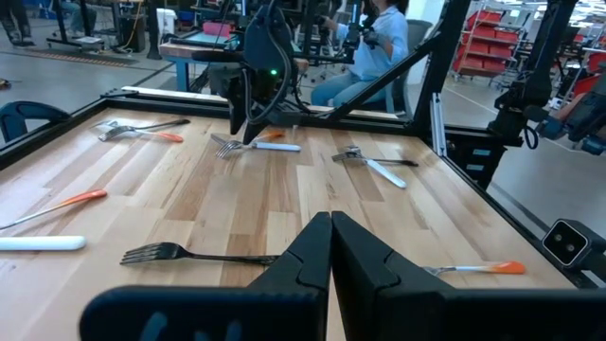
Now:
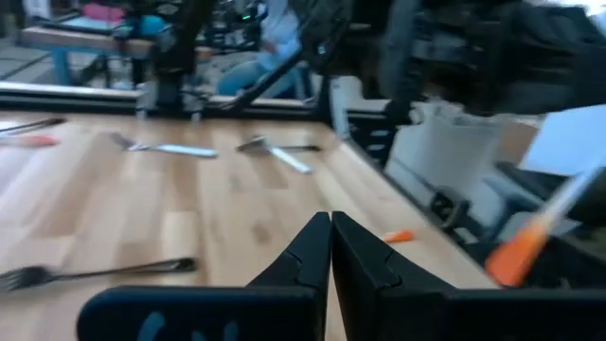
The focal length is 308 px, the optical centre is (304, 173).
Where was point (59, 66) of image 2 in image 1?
[181, 75]
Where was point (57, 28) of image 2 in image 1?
[182, 43]
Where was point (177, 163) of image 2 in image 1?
[278, 167]
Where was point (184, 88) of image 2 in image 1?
[286, 97]
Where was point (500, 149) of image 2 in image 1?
out of view
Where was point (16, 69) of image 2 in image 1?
[147, 77]
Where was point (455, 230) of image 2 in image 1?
[584, 273]
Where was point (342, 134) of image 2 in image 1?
[439, 151]
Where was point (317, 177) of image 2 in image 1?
[413, 193]
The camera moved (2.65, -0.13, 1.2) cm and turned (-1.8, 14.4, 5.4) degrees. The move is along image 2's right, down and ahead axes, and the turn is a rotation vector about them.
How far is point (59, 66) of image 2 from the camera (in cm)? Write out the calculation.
Match in image 1: (181, 75)
Lens distortion: small
Corrected for the turn = (181, 75) rotated by (1.8, -14.4, -5.4) degrees = (65, 66)
Shift in x = 65 - 59 = 6 px, too small to triangulate
Depth ≈ 141.1 cm
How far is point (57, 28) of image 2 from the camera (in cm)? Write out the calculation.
Match in image 1: (182, 43)
Lens distortion: small
Corrected for the turn = (182, 43) rotated by (1.8, -14.4, -5.4) degrees = (62, 28)
Shift in x = 62 - 57 = 5 px, too small to triangulate
Depth ≈ 141.8 cm
